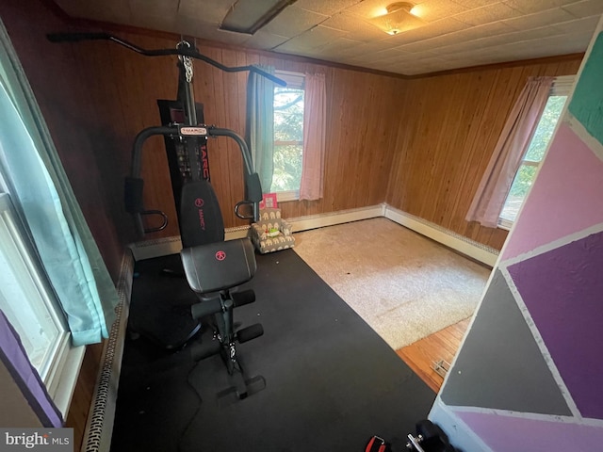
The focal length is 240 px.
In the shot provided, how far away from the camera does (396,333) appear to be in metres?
1.82

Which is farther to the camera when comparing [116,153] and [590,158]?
[116,153]

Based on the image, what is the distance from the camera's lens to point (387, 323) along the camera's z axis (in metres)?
1.91

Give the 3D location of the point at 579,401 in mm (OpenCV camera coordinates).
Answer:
(815, 514, 708)

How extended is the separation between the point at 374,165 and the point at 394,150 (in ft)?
1.33

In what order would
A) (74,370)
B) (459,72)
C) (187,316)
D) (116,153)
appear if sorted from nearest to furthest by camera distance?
(74,370) < (187,316) < (116,153) < (459,72)

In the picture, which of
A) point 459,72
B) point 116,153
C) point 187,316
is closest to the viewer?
point 187,316

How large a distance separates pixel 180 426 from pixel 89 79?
8.36 ft

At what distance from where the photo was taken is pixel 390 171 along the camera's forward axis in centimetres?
384

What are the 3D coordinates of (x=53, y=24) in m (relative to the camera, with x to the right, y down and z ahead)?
(-1.53, -1.25, 1.49)

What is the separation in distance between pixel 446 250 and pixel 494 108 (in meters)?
1.65

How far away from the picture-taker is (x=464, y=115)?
2.83 meters

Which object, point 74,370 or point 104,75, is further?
point 104,75

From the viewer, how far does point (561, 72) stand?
2.10m

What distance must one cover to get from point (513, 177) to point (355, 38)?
6.85ft

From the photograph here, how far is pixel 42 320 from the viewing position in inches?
39.6

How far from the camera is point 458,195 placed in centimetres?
300

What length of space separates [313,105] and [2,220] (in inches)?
105

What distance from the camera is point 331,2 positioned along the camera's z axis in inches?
54.1

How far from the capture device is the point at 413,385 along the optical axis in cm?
146

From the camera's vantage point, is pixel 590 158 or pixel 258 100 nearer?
pixel 590 158

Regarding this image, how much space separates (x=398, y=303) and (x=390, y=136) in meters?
2.54

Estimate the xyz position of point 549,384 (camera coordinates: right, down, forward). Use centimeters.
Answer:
(79, 50, 77)
